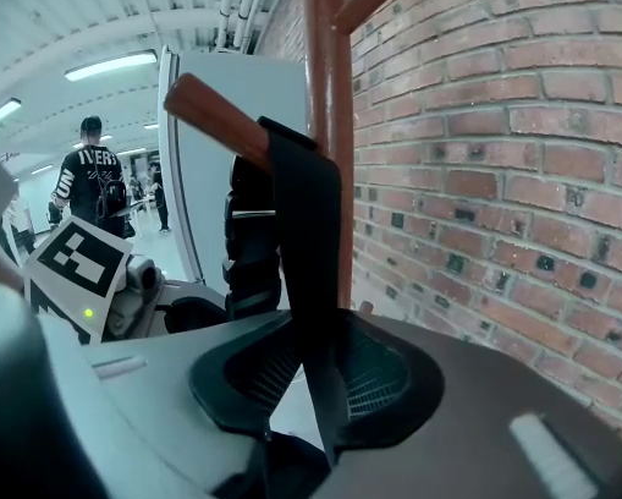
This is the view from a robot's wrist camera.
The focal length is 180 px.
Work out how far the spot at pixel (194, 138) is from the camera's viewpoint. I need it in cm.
I'd estimate 48.4 centimeters.
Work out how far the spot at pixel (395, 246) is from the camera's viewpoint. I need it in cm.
I'd estimate 49.2 centimeters.
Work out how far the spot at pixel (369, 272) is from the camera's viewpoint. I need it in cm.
I'd estimate 63.2 centimeters.
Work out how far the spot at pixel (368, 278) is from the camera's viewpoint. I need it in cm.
I'd estimate 64.5 centimeters.
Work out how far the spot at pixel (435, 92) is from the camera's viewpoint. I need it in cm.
I'd estimate 25.1 centimeters.
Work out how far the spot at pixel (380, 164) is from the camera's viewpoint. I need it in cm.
I'd estimate 46.0 centimeters.
